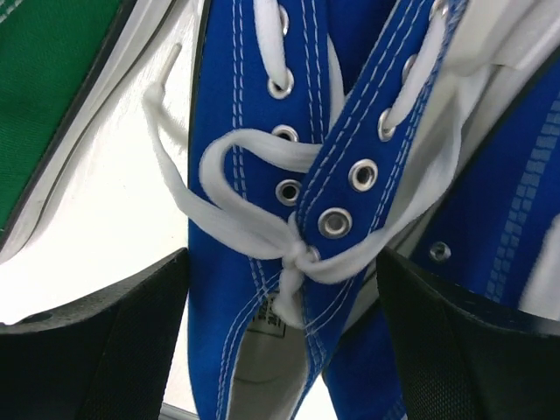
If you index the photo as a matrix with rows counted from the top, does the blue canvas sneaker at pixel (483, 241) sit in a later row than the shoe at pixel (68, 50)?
yes
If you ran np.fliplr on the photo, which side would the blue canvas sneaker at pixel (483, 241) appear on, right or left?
left
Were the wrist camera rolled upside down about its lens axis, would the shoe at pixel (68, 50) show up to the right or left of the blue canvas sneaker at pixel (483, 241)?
right
